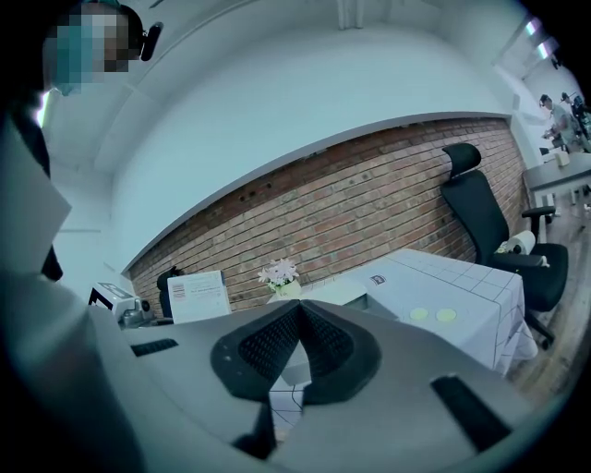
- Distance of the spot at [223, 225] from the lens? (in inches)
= 35.2
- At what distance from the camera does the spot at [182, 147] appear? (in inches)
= 31.9
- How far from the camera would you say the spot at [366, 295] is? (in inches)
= 12.9
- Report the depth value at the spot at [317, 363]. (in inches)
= 3.0
